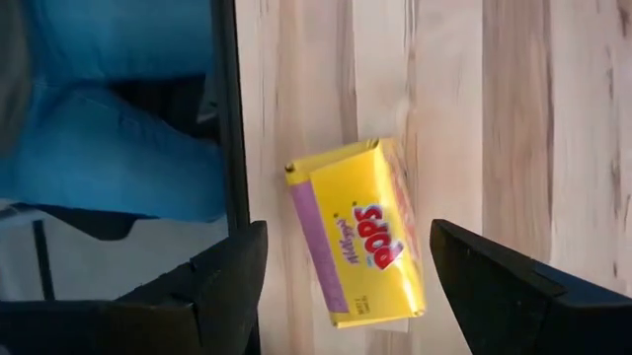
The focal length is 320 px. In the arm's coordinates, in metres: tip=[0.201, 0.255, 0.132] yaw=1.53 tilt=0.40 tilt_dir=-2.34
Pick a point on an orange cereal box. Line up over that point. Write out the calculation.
Orange cereal box: pixel (346, 181)
Going straight down, the gripper lands at: (360, 221)
Gap right in the image: about -0.007 m
Gap up in the image: about 0.016 m
Image right, in the arm's axes = (cos(yaw), sin(yaw)) = (cos(1.53), sin(1.53)) = (0.041, 0.999)
Image up, in the arm's axes = (-sin(yaw), cos(yaw)) = (-0.999, 0.041)
Move = gap right * image right + gap up * image up = -0.007 * (0.041, 0.999) + 0.016 * (-0.999, 0.041) = (-0.016, -0.006) m
New position = tip + move = (0.201, 0.255) + (-0.016, -0.006) = (0.185, 0.249) m
Length of the move = sqrt((-0.016)^2 + (-0.006)^2) = 0.017 m
Already lined up (within 0.02 m)? 0.017 < 0.02, so yes
